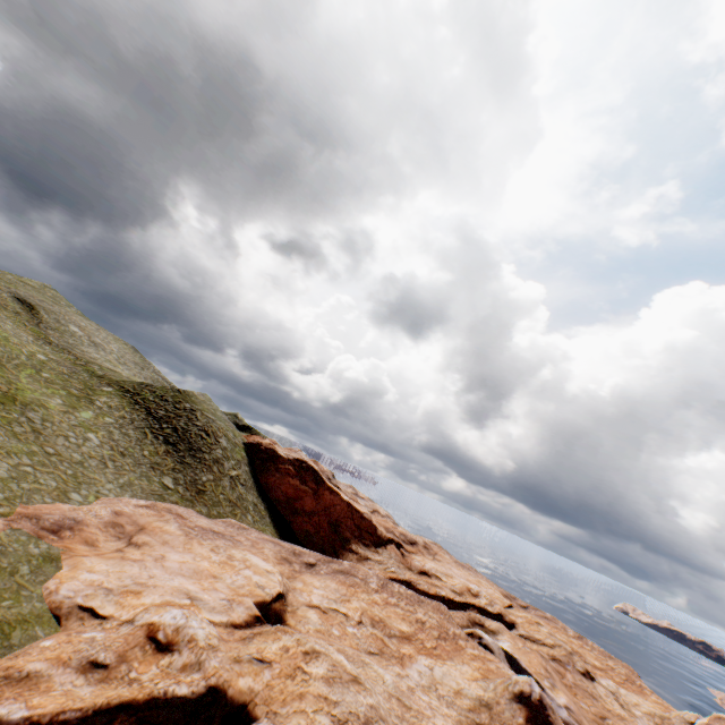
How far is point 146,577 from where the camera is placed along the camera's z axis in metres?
20.8

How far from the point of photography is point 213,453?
42.3 m

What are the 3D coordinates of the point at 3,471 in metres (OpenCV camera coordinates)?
(-21.68, 6.61, 21.92)

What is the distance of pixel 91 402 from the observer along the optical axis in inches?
1468

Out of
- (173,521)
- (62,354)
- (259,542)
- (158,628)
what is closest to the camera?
(158,628)

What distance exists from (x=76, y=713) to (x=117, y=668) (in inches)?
87.0

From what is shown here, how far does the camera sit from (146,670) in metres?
14.7

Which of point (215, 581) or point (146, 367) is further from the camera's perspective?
point (146, 367)

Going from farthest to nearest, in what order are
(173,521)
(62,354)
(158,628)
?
(62,354) > (173,521) > (158,628)

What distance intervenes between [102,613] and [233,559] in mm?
10085

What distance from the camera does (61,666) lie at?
1366cm

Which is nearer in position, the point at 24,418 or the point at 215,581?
the point at 215,581

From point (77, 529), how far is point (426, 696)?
2388 centimetres

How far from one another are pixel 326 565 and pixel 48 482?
23173 millimetres

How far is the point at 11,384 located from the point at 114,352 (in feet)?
130

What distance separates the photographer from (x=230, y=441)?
4731 cm

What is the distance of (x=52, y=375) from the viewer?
37.3 meters

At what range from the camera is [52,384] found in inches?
1399

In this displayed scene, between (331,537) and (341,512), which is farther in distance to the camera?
(341,512)

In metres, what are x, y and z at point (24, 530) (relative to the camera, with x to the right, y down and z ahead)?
(-17.99, 8.95, 19.28)

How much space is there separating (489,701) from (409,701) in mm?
7135

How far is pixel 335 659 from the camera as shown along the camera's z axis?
728 inches

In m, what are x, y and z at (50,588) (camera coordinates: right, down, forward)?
(-14.93, 10.81, 17.34)
